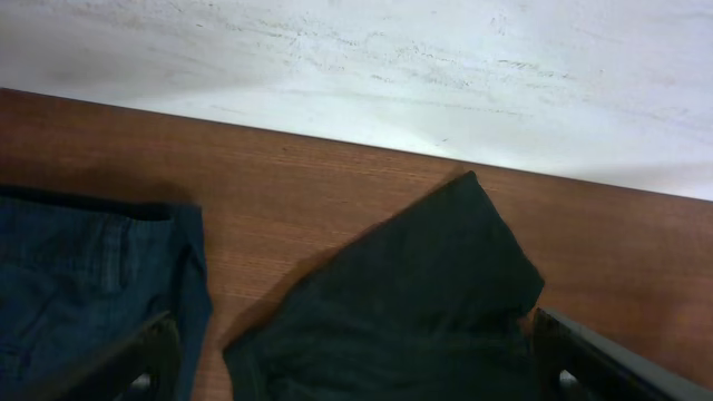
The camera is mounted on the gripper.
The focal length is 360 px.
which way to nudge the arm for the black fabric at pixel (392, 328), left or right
right
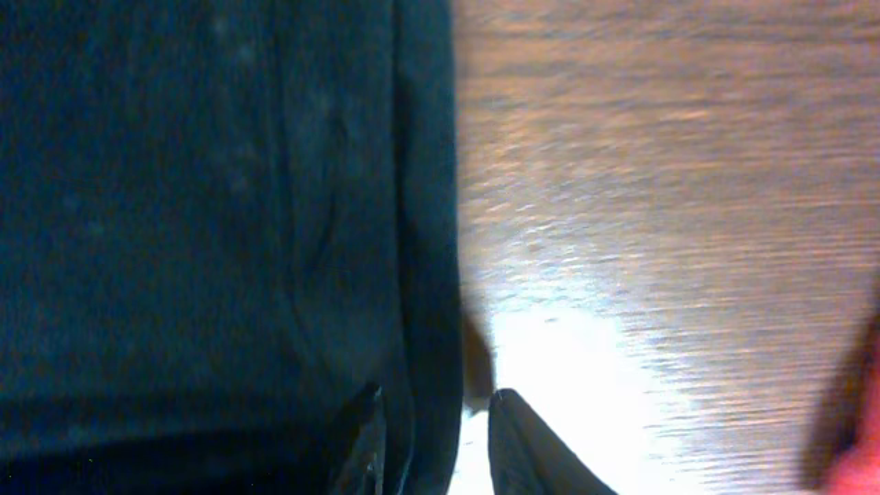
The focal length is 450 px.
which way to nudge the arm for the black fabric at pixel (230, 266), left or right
left
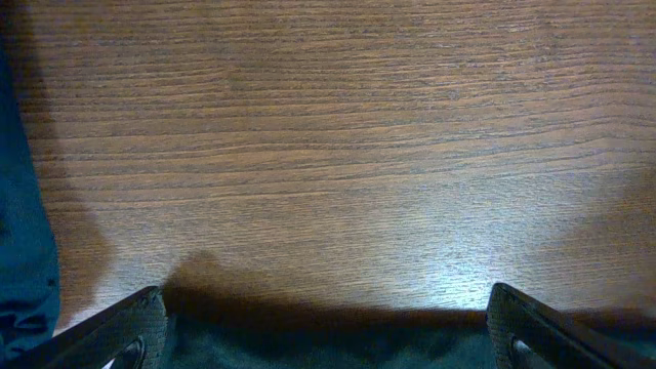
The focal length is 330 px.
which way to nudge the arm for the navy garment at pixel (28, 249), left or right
left
